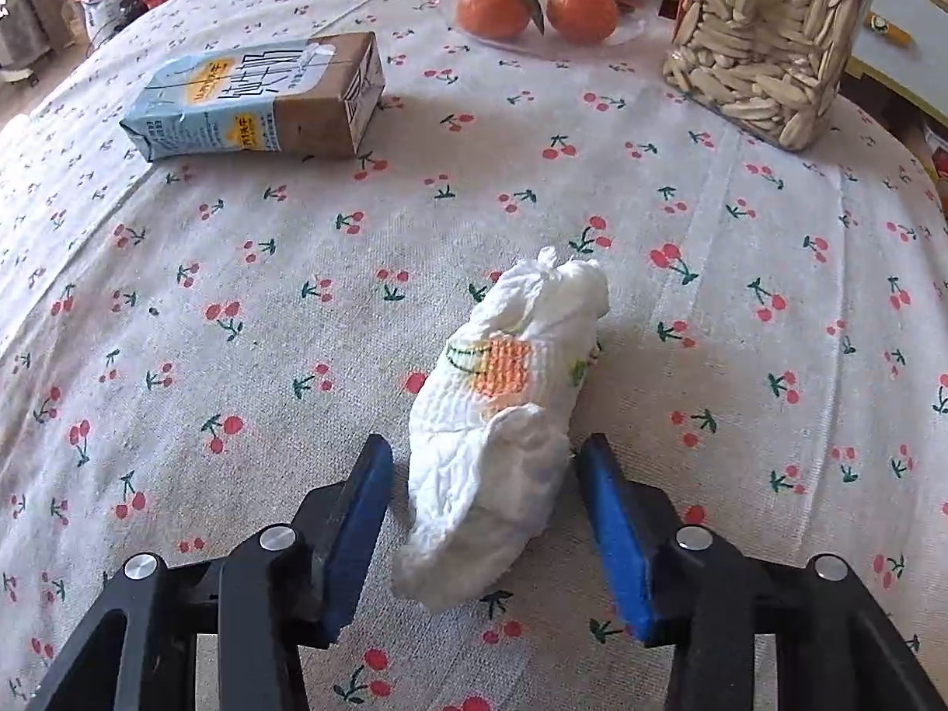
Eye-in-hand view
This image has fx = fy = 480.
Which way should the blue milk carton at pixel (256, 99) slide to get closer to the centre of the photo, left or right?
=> Right.
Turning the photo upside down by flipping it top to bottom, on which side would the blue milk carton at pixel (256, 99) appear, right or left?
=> Left.
